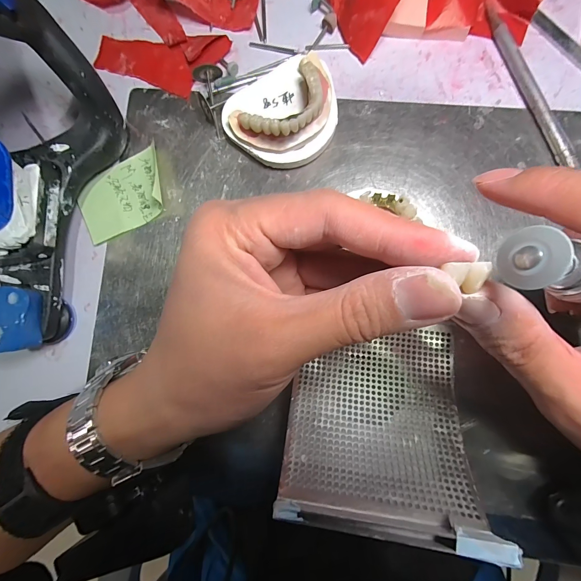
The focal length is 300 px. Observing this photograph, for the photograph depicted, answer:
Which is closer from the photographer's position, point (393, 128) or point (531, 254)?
point (531, 254)

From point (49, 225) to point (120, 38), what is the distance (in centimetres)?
15.9

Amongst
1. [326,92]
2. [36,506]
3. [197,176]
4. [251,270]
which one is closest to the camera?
[251,270]

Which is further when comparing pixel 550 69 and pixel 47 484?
pixel 550 69

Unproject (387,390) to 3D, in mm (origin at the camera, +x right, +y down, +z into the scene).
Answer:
(59, 61, 183)

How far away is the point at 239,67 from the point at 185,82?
0.042 metres

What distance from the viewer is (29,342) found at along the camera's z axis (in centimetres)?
19.0

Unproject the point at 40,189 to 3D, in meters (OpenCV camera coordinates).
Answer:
(-0.157, -0.063, 0.187)

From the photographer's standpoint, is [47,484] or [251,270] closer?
[251,270]

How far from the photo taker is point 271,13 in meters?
0.223

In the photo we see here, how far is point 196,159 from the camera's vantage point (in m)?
0.220

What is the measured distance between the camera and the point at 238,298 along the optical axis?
0.331 ft

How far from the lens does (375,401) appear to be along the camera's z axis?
18.0 centimetres

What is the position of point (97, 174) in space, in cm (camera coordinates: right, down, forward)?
(-14.2, -8.5, 22.0)

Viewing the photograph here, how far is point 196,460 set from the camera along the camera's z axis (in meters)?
0.197

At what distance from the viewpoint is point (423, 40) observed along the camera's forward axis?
211 millimetres

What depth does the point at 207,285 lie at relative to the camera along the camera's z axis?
0.330 ft

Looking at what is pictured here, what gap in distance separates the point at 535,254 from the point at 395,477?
12.9cm

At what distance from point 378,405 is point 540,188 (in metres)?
0.134

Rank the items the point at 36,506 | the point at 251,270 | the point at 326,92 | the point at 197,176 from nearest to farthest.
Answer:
the point at 251,270 < the point at 36,506 < the point at 326,92 < the point at 197,176

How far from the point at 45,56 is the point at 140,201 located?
0.089m

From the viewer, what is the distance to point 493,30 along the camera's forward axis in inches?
8.08

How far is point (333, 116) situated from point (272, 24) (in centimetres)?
9.3
